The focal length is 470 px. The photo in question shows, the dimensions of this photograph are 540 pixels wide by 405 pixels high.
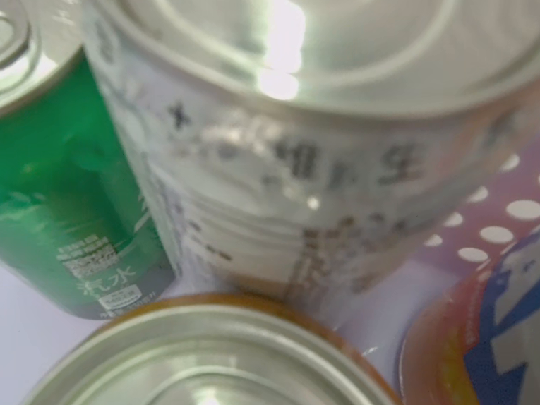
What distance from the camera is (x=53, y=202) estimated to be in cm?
8.6

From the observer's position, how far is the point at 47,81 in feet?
0.242

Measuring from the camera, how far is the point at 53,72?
7.5cm

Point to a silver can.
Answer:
(315, 61)

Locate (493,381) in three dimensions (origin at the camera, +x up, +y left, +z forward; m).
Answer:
(-0.037, -0.048, 0.115)

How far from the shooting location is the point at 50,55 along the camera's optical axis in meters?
0.075

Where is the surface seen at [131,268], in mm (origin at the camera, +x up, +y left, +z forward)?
(-17, 39, 127)

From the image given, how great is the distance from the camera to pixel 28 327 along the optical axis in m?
0.163

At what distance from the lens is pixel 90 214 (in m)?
0.096

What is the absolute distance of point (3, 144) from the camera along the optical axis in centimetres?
7.4

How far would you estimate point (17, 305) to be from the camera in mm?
165
